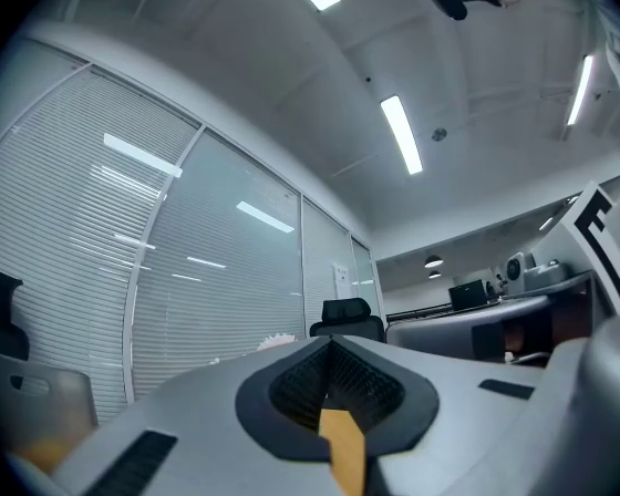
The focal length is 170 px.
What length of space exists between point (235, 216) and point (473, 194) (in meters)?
3.92

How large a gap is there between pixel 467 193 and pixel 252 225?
12.353ft

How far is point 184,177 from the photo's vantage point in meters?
0.82

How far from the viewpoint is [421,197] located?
2.94m

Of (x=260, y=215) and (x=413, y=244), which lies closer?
(x=260, y=215)

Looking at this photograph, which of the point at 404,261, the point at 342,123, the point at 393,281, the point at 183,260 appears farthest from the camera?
the point at 393,281

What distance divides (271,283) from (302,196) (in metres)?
1.00

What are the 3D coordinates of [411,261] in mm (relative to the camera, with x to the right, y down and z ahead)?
(3474, 480, 5127)

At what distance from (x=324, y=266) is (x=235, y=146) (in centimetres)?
134.0

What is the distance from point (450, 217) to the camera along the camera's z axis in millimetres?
2472

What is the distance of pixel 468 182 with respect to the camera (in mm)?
2367

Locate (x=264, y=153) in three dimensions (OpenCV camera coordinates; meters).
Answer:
(-0.447, -0.895, 1.449)

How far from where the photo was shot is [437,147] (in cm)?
222.7

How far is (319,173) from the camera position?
90.45 inches

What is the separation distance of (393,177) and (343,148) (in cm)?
120.8

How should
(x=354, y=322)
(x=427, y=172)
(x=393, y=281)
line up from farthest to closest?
(x=393, y=281) > (x=427, y=172) > (x=354, y=322)

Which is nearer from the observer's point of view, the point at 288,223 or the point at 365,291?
the point at 288,223

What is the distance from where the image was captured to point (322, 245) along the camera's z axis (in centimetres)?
176.8

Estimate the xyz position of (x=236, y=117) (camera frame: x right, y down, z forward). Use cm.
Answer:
(-70.1, -119.4, 126.5)

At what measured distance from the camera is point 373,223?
342.7cm

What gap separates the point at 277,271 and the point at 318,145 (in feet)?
7.26

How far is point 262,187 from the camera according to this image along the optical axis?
1.33m

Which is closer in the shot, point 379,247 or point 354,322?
point 354,322
